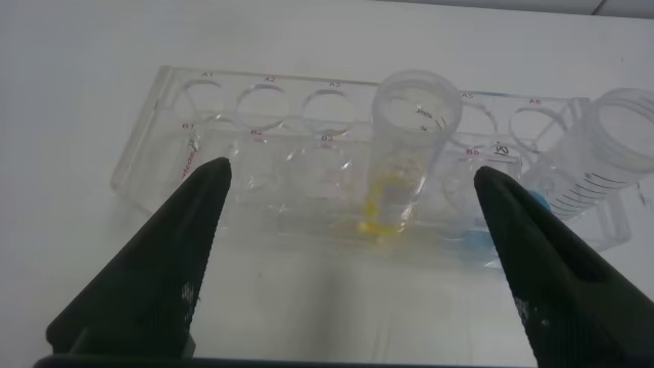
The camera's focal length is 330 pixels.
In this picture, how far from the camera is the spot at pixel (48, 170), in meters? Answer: Somewhere near 0.244 m.
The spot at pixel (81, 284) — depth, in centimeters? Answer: Estimated at 20.7 cm.
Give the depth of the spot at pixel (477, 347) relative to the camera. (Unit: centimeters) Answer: Looks like 18.9 cm.
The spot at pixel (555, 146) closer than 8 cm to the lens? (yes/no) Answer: No.
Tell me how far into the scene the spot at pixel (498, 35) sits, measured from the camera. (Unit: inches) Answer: Looks like 12.0 in.
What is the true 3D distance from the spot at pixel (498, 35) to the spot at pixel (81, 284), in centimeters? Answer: Straight line: 38.5 cm.
